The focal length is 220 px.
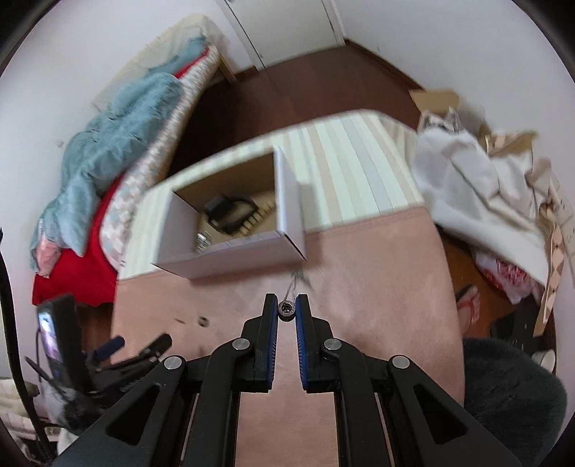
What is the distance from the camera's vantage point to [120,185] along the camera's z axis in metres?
0.527

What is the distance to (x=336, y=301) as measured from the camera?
22.2 cm

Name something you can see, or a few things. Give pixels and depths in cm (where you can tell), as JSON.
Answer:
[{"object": "stand", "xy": [54, 334]}, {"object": "black bracelet", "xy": [230, 211]}, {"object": "white cardboard box", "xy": [230, 256], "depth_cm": 23.2}, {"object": "silver chain necklace", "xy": [286, 308]}]

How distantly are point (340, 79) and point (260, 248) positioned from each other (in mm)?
1525

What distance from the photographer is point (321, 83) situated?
1.209 meters

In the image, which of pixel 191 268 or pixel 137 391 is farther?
pixel 191 268

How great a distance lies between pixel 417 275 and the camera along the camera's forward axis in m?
0.201

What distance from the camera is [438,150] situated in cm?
49.6

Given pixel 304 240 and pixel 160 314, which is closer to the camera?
pixel 304 240

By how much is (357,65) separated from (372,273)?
1.770m

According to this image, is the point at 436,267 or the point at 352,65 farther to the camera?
the point at 352,65

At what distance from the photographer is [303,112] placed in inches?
43.57

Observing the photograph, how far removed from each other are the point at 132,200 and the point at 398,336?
0.675 m

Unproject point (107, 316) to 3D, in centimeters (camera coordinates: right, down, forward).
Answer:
(-116.1, 47.0, 103.5)

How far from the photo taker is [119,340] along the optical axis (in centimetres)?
23.0

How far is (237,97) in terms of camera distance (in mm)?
1525

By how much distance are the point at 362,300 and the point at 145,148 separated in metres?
0.780

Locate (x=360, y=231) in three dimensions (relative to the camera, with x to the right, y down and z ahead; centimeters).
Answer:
(8.5, -1.5, 24.4)
